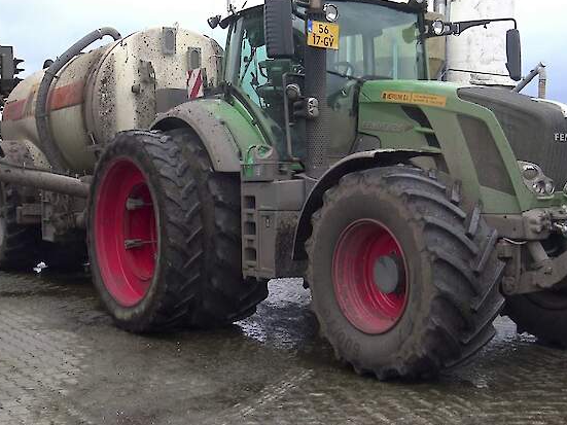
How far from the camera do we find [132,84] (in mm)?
8569

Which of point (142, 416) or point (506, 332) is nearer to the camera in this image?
point (142, 416)

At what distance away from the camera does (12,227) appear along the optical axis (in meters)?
10.2

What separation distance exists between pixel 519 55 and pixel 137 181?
3.39 m

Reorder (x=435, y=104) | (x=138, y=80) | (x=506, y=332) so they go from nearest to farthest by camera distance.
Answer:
(x=435, y=104)
(x=506, y=332)
(x=138, y=80)

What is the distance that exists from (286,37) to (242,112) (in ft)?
4.40

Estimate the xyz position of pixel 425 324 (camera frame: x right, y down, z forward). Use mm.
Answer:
(795, 628, 4505)

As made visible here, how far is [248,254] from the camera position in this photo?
6.02 metres

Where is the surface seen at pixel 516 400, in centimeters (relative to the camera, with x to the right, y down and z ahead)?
(132, 107, 459)

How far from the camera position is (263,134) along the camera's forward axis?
20.4 feet

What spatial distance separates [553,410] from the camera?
14.4 ft

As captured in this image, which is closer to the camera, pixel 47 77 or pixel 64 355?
pixel 64 355

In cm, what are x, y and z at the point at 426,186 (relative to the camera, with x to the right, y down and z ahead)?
(84, -15, 474)

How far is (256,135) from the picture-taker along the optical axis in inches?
246

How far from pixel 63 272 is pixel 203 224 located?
5.13 m

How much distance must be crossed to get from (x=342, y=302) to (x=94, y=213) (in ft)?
9.93

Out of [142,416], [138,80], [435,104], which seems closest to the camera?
[142,416]

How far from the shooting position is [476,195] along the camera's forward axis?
5.12 metres

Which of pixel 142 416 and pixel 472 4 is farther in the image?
pixel 472 4

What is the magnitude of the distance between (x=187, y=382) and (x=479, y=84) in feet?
9.42

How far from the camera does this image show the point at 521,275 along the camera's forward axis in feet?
16.0

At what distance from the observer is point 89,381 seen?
16.6 ft

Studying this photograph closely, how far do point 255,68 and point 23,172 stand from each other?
3319 mm
